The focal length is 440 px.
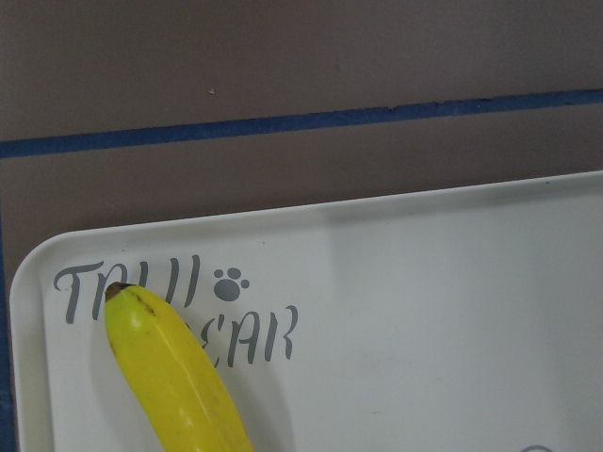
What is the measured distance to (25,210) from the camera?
0.800ft

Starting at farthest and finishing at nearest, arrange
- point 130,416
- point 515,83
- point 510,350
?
point 515,83, point 510,350, point 130,416

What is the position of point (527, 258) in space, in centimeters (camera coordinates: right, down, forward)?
(13.8, 1.8, 26.8)

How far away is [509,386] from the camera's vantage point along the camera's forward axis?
0.845 feet

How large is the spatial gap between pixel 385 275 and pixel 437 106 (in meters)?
0.112

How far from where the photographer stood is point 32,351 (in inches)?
8.99

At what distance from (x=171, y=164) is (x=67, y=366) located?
0.124 m

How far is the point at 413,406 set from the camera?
250 mm

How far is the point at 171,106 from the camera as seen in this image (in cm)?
25.9

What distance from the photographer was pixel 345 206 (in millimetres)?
252

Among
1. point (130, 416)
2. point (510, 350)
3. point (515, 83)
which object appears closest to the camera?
point (130, 416)

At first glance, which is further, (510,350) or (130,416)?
(510,350)

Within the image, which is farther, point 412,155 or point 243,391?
point 412,155

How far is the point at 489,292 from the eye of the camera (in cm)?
26.3

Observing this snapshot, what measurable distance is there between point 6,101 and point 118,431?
19.6cm

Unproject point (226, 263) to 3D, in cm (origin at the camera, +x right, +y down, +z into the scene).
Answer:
(-4.3, 2.0, 25.0)

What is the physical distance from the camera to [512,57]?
28.5cm

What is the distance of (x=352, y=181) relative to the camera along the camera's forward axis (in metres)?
0.265

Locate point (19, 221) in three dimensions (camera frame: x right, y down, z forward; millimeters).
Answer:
(-157, -4, 243)

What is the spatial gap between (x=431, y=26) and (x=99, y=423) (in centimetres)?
30.6

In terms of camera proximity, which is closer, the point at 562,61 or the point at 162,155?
the point at 162,155

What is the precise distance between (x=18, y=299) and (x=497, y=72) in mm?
312

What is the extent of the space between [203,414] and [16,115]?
0.197 metres
